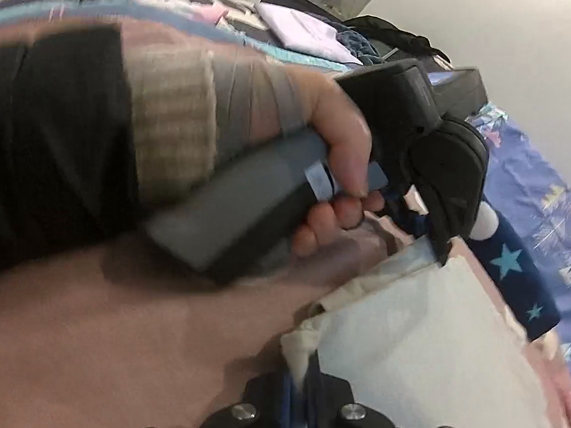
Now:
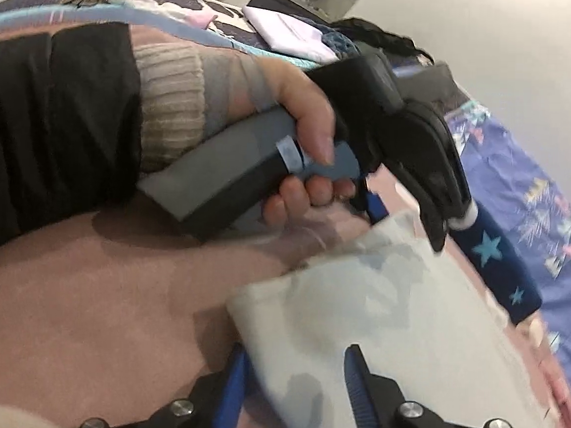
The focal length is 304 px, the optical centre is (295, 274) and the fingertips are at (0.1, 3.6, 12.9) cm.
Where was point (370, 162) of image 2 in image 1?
[400, 183]
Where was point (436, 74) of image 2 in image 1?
[469, 83]
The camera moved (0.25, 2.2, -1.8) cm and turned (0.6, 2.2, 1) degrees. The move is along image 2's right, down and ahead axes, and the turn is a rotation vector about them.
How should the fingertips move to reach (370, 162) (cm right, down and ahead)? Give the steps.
In image 1: (400, 183)
Lens distortion: too large to triangulate
Depth by eye ~ 16.6 cm
Right of the camera ~ 4.4 cm
Down from the camera ~ -6.5 cm
From the fingertips = (right, down, depth) - fingertips = (4.4, -6.5, 16.6) - (0.1, 3.6, 12.9) = (4.3, -10.1, 3.7) cm
Between the fingers? no
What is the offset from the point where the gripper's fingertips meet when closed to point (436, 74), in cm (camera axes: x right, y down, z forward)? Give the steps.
In image 1: (469, 83)
Lens distortion: too large to triangulate
Depth by eye ~ 14.9 cm
Right of the camera ~ 9.1 cm
Down from the camera ~ -12.9 cm
From the fingertips = (right, down, depth) - fingertips = (9.1, -12.9, 14.9) - (0.1, 3.6, 12.9) = (9.0, -16.5, 2.0) cm
Between the fingers? no
